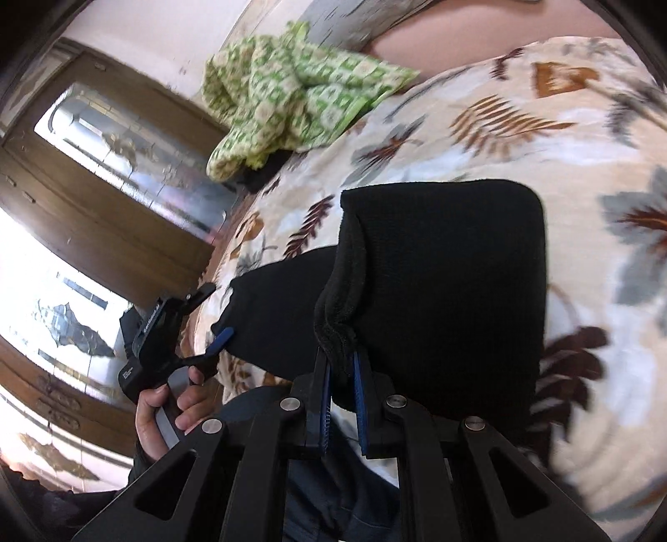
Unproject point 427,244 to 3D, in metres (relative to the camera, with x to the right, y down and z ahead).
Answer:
(0.045, -0.022, 0.126)

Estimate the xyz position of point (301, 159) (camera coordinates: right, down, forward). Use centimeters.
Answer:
(-9.7, -32.2, 58.8)

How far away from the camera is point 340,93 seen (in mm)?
429

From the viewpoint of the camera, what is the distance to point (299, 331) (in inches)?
10.62

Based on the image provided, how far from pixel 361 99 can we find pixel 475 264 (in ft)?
1.601

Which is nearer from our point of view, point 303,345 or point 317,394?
point 317,394

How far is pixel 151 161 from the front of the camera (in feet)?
2.730

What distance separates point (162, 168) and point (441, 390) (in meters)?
1.295

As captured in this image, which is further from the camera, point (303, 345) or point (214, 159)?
point (214, 159)

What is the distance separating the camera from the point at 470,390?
0.107 m

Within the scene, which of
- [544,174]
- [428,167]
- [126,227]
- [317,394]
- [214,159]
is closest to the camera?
[317,394]

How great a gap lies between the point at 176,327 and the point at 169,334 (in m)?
0.012

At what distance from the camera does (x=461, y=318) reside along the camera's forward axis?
0.116 meters

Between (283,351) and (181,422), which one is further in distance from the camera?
(283,351)

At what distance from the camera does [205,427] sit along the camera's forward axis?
2.40 inches

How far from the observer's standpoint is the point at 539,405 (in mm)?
100

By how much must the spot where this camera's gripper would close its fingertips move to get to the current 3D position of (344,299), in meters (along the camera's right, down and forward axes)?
(0.001, -0.030, -0.005)

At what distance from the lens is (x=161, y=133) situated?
2.737ft

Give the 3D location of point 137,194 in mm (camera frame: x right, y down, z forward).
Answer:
(-881, -402, 808)

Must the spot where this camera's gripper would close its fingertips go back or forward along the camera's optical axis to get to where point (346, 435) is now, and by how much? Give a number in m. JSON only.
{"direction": "forward", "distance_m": 0.071}

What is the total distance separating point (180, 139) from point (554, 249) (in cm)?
138.1

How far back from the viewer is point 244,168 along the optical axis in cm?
72.6

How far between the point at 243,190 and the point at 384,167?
106.8 centimetres

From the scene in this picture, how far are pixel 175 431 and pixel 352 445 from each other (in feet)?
0.554

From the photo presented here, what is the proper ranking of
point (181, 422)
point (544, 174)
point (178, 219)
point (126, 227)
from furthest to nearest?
point (178, 219) > point (126, 227) > point (181, 422) > point (544, 174)

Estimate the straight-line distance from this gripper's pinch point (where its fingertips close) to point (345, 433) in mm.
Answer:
118

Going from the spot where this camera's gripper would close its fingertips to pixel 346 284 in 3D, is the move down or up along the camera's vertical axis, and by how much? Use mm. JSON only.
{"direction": "up", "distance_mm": 38}
